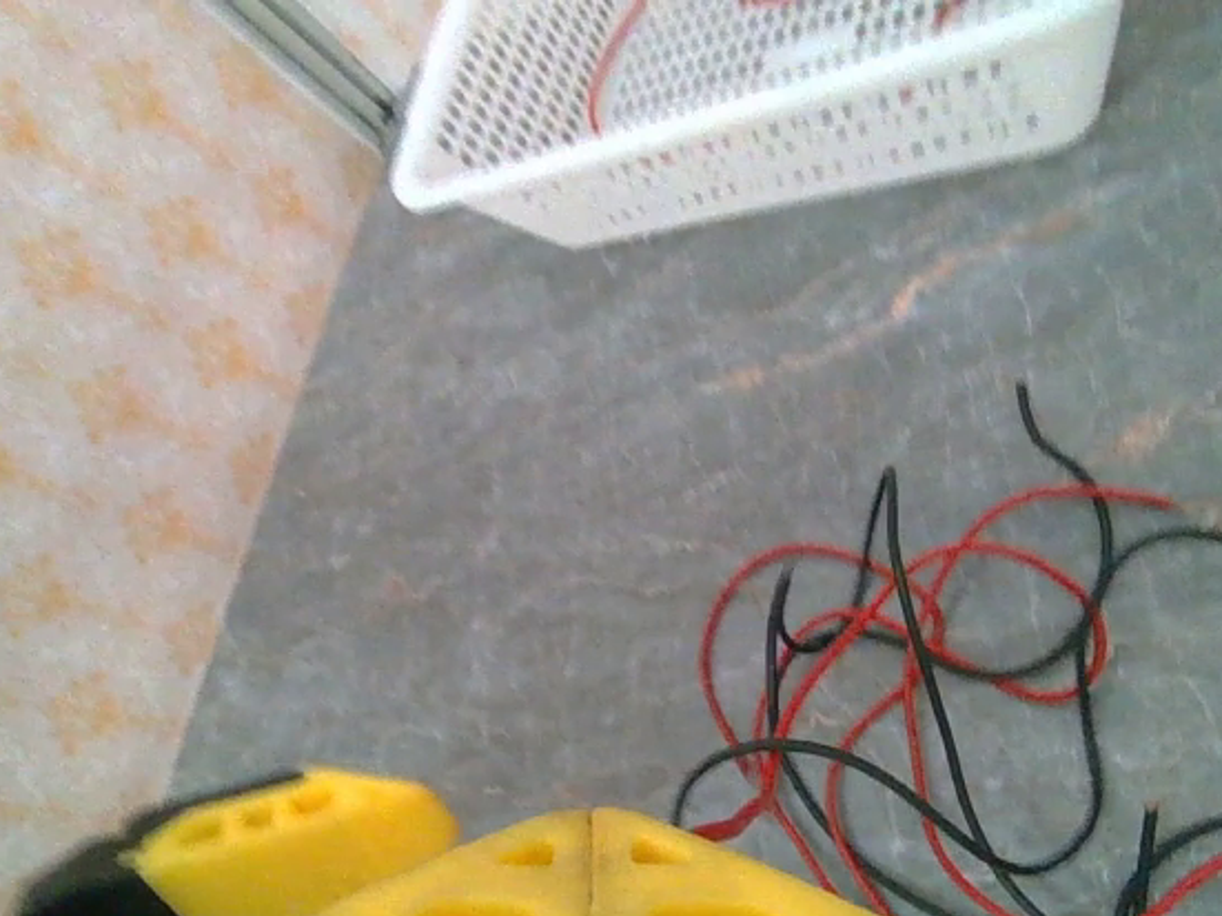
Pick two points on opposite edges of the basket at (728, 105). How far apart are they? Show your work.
Real span ≈ 32.1 cm
Edge pixels: (406, 123), (1090, 123)
Apparent span = 1090 - 406 = 684 px
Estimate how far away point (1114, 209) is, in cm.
32.9
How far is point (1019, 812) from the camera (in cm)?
28.3
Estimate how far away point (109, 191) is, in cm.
61.0
